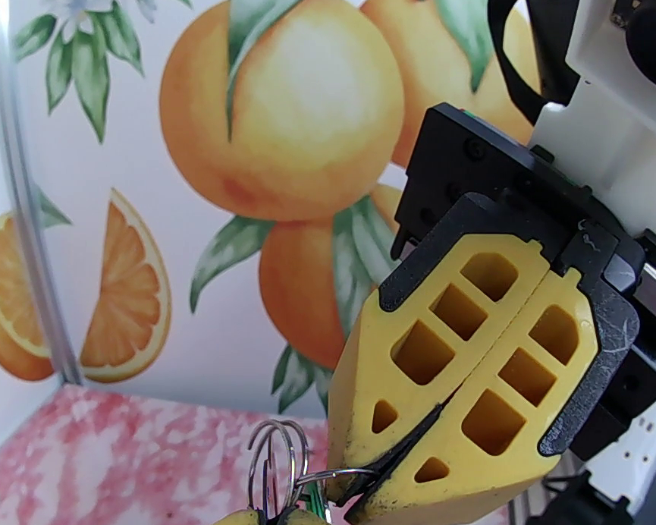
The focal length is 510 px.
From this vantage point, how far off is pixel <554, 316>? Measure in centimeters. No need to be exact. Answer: About 10cm
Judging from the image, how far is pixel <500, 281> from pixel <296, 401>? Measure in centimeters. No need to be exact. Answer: About 68cm
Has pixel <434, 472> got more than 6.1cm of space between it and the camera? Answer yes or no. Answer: Yes
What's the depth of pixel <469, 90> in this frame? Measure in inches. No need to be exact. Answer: About 22in
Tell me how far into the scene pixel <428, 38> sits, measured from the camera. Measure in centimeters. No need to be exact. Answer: About 54cm
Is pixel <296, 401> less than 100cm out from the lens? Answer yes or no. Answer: Yes
